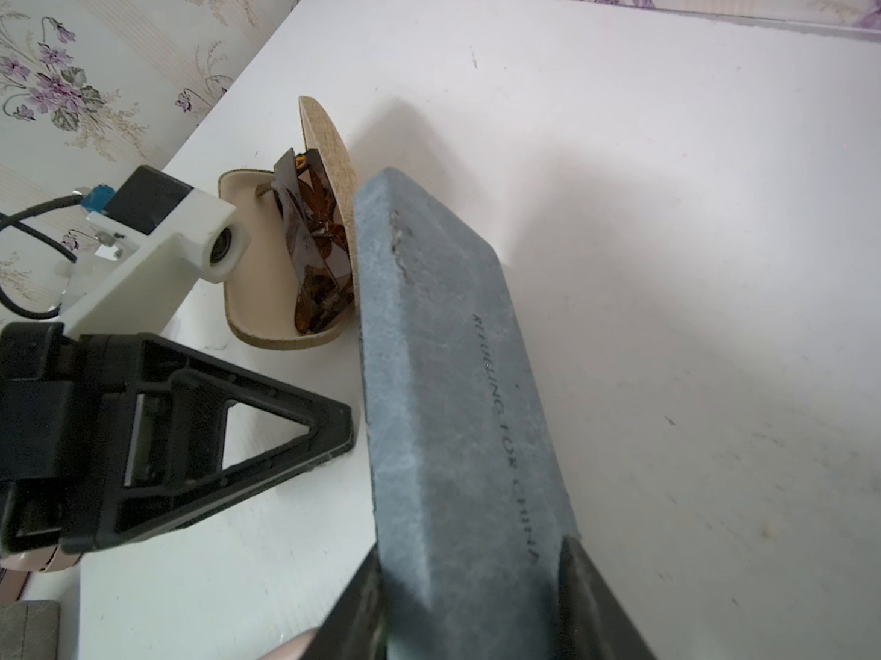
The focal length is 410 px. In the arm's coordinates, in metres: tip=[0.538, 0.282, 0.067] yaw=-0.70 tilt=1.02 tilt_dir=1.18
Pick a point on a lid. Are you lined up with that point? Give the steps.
Lid: at (435, 376)
Spot straight below the gripper: (466, 559)
Offset right in the picture: about -0.004 m
Offset up in the picture: about 0.040 m
Picture right, in the arm's axes = (cos(yaw), sin(yaw)) = (cos(-0.70), sin(-0.70)) = (0.765, -0.644)
Picture up, in the arm's axes = (-sin(yaw), cos(yaw)) = (0.644, 0.765)
Move = offset right * picture right + offset up * picture up = -0.004 * (0.765, -0.644) + 0.040 * (0.644, 0.765) = (0.023, 0.033) m
Target = tip + move = (0.538, 0.282) + (0.023, 0.033) = (0.561, 0.315) m
Distance to move = sqrt(0.023^2 + 0.033^2) = 0.040 m
Lined up (within 0.02 m)? 0.040 >= 0.02, so no
